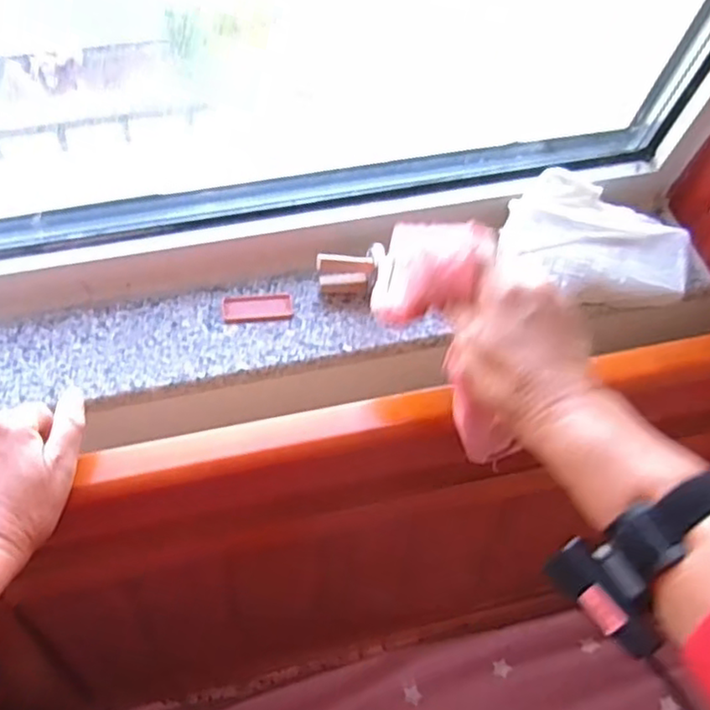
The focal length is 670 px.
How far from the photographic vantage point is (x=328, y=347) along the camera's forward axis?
0.558 meters

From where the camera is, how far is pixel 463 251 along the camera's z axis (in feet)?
1.425

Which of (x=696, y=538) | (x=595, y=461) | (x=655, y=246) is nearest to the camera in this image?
(x=696, y=538)

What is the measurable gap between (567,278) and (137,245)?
358 mm

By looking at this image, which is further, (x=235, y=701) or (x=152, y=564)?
(x=235, y=701)

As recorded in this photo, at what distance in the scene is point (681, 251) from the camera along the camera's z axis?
23.92 inches

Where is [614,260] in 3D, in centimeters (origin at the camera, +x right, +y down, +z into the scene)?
(21.5, -7.8, 59.3)

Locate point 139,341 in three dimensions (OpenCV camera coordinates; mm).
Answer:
(-179, -11, 539)

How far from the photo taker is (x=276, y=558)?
2.021 feet

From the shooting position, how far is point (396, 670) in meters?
0.868

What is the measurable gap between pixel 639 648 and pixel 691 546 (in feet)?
0.238

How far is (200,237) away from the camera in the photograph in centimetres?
56.9

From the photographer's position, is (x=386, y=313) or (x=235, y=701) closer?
(x=386, y=313)

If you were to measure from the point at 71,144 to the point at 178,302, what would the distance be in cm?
84.3

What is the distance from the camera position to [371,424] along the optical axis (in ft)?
1.672

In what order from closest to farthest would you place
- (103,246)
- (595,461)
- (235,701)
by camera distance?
(595,461), (103,246), (235,701)

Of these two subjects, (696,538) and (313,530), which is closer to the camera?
(696,538)

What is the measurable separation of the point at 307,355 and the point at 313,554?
0.662 ft

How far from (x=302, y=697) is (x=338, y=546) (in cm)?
34.9

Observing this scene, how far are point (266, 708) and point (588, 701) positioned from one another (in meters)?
0.418

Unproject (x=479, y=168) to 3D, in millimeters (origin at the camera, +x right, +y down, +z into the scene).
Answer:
(106, -161, 608)

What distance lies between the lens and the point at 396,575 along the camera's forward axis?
0.698 m

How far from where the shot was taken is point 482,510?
0.689 meters
